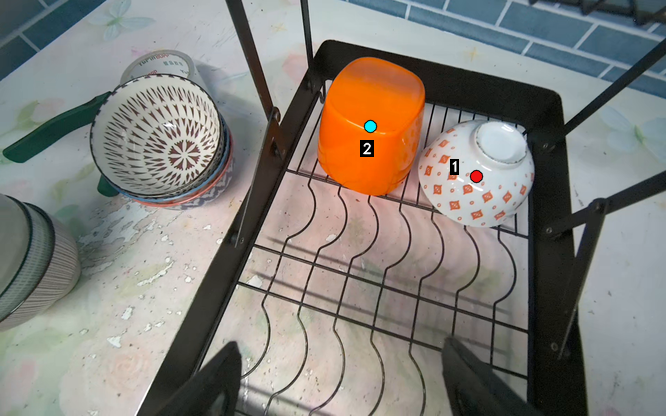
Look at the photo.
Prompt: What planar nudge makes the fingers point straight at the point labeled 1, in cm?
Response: 13.2 centimetres right and 2.1 centimetres up

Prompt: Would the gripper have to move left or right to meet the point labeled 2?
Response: right

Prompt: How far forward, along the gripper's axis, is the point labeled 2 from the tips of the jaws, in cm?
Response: 15.2 centimetres

